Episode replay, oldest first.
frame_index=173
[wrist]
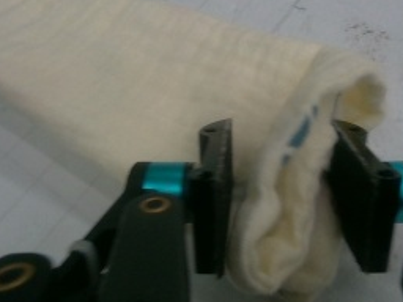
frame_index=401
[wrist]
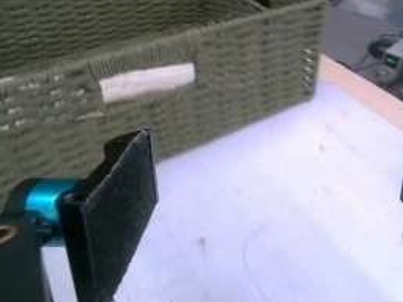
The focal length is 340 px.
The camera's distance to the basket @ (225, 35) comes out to 29.5cm.
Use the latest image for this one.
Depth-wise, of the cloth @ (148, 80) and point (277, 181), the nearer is point (277, 181).
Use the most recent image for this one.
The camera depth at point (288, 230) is 27.7cm.
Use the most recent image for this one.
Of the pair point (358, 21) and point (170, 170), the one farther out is point (358, 21).
